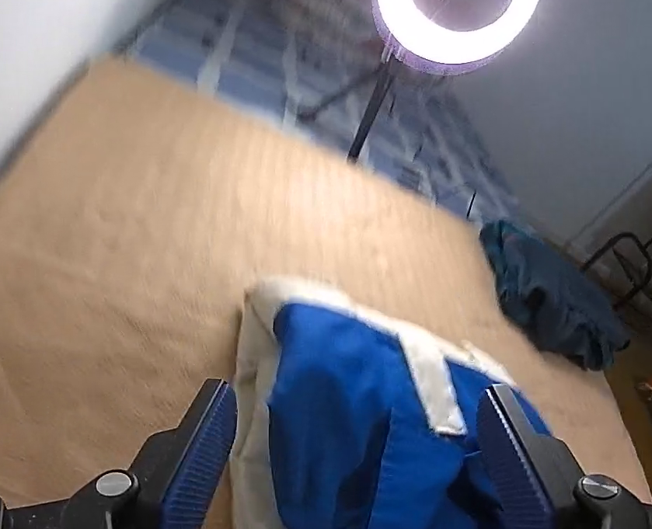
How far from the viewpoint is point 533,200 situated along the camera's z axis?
216.0 centimetres

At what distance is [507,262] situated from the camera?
0.737 meters

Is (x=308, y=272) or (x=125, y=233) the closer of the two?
(x=125, y=233)

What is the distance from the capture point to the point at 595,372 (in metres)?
0.756

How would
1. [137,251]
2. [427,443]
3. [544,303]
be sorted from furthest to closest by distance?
[544,303] > [137,251] > [427,443]

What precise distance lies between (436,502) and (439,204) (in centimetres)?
64.3

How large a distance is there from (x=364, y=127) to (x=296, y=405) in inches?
21.10

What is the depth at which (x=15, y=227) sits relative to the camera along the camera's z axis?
1.044ft

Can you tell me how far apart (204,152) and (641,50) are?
1994 mm

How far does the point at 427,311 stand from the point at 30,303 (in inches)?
17.17

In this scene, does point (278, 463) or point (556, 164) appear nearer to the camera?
point (278, 463)

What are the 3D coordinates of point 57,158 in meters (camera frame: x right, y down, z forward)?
(-0.251, -0.098, 0.390)

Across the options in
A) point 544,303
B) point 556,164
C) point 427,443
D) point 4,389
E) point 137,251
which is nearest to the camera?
point 4,389

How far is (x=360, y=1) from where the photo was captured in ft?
3.528

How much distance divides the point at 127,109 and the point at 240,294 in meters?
0.265

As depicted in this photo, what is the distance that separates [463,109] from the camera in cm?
177.0

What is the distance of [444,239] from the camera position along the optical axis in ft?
2.415

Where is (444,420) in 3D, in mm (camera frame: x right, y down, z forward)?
(94, 126, 366)

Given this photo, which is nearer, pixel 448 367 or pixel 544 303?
pixel 448 367

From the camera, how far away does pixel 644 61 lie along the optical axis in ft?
5.335

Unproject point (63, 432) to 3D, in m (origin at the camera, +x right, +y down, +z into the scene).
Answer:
(-0.163, 0.102, 0.250)

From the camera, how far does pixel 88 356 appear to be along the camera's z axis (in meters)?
0.294

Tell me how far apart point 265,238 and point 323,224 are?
0.335ft
